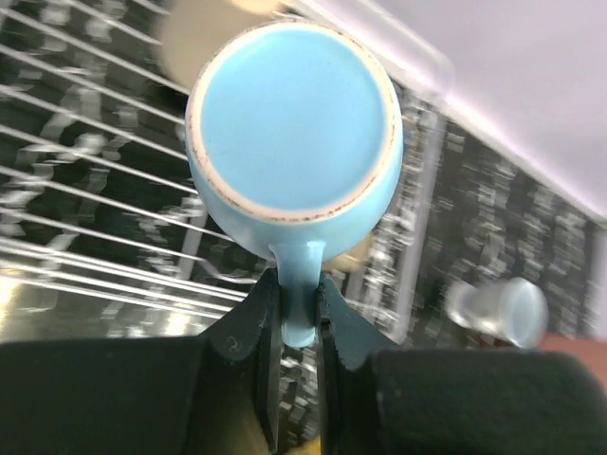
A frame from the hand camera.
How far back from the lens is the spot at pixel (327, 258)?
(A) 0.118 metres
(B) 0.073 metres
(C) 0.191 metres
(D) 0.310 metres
A
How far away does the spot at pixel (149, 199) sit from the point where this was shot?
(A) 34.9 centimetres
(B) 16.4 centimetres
A
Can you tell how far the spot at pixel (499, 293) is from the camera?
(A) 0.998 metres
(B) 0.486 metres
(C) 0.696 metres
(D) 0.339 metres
B
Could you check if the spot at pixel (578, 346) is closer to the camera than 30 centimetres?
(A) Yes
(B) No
B
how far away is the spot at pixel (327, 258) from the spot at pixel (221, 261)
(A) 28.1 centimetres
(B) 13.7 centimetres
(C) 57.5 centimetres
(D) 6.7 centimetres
A
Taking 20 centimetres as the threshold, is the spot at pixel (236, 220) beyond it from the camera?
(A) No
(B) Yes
A
